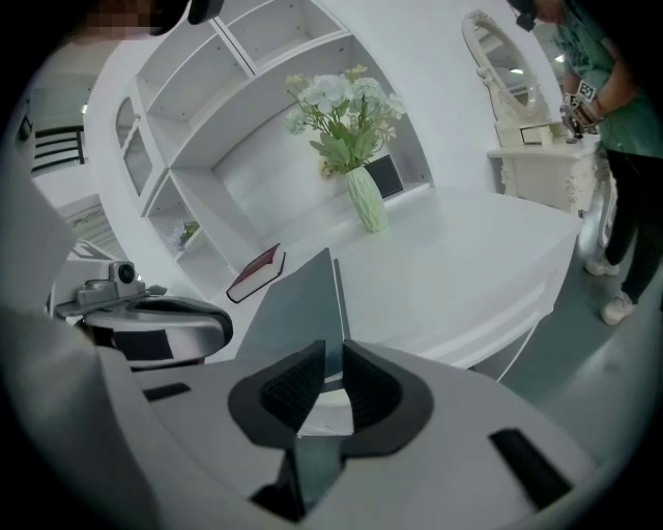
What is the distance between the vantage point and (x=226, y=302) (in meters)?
0.449

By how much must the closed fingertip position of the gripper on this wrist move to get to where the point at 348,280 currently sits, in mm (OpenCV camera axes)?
(26, -31, 110)

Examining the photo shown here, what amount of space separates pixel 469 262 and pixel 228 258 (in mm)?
635

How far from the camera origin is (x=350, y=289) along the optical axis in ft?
0.646

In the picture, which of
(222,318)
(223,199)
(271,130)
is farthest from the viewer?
(223,199)

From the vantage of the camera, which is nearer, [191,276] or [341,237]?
[341,237]

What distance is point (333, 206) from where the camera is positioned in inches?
24.59

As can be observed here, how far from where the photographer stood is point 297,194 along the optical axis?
615mm

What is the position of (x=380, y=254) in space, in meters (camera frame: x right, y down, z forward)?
(0.070, -0.016, 0.232)

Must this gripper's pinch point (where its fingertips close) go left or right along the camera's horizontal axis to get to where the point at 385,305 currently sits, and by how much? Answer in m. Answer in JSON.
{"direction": "right", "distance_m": 0.058}

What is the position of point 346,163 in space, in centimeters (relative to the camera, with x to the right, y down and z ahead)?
(2.0, -17.4, 23.9)

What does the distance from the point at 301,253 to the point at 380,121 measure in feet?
1.184

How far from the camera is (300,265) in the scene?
1.193 feet

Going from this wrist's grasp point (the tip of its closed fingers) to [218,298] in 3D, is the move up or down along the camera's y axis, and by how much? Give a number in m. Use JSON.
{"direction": "down", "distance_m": 0.090}

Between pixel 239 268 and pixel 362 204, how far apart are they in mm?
494

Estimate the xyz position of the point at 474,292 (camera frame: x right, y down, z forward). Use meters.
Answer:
(0.119, 0.024, 0.105)

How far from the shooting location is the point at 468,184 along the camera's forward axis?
530mm

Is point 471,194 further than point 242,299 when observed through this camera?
No

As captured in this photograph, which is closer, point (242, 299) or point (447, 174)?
point (242, 299)

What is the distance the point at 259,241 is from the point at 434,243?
0.720 meters

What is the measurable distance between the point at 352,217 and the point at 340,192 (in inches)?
8.24

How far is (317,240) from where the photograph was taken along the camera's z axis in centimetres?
47.2

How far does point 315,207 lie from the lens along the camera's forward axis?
2.096ft

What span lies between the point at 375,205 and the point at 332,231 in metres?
0.212

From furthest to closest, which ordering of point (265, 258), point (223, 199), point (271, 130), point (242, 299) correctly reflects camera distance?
point (223, 199) > point (271, 130) > point (265, 258) > point (242, 299)

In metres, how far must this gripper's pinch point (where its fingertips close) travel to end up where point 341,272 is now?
0.143

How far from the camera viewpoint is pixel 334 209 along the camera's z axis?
2.066ft
